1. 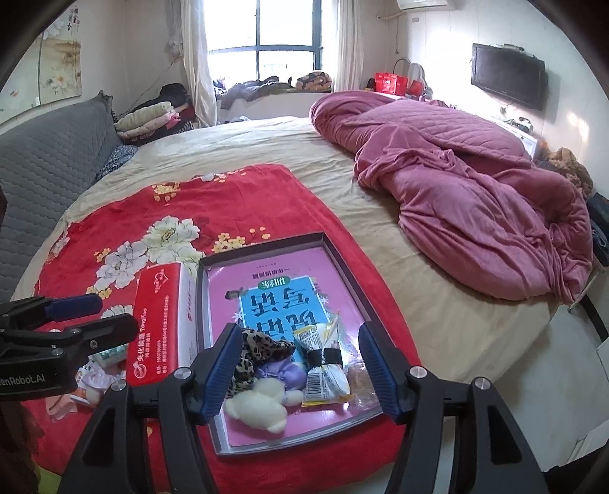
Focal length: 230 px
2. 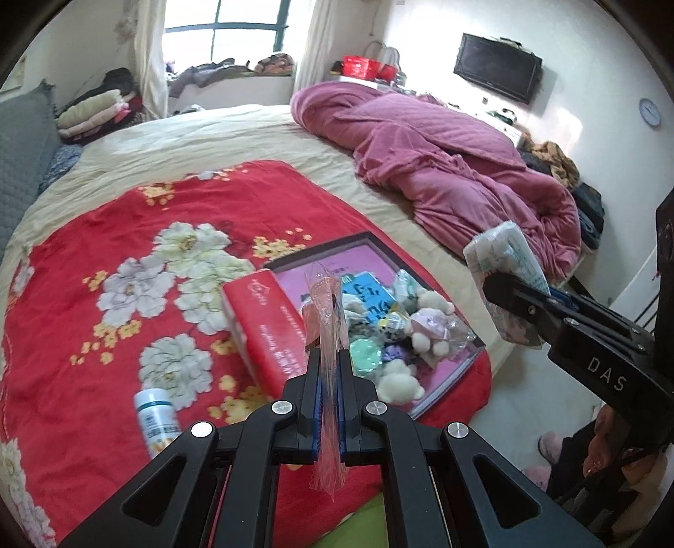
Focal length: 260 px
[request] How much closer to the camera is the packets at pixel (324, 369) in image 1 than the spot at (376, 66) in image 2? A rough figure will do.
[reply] 185 centimetres
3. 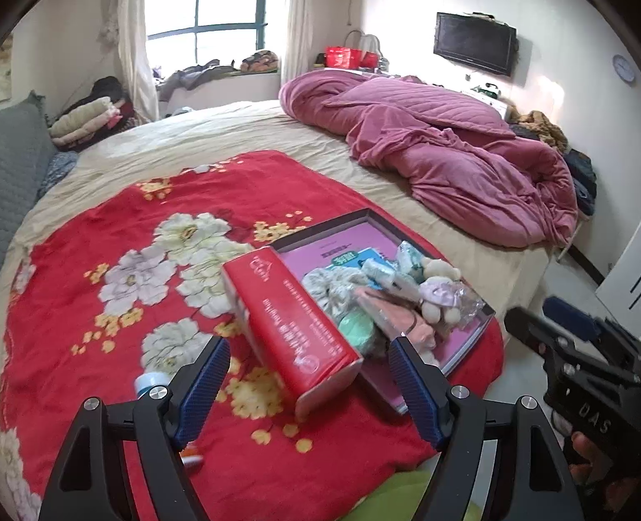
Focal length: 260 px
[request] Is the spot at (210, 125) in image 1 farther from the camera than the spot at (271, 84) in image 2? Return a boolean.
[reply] false
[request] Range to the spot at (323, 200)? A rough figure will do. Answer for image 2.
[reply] ~60 centimetres
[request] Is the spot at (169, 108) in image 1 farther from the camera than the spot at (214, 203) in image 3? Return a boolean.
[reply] true
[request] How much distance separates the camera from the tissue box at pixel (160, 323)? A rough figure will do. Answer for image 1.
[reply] ~22 centimetres
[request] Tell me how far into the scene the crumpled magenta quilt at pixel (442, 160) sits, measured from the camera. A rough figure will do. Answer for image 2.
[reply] ~57 centimetres
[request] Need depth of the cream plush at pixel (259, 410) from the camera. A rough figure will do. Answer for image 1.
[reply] ~19 centimetres
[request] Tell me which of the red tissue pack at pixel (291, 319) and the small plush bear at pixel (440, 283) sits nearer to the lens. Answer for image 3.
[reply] the red tissue pack
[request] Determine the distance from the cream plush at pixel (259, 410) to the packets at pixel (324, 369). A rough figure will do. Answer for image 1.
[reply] ~8 centimetres
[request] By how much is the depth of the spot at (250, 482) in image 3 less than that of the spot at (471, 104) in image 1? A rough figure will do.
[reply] 120 centimetres
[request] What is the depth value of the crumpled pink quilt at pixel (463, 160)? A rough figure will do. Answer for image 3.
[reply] ~51 centimetres
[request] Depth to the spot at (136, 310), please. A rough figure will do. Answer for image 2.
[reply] ~33 centimetres
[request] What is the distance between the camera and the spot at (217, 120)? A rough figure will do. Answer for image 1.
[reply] ~219 centimetres
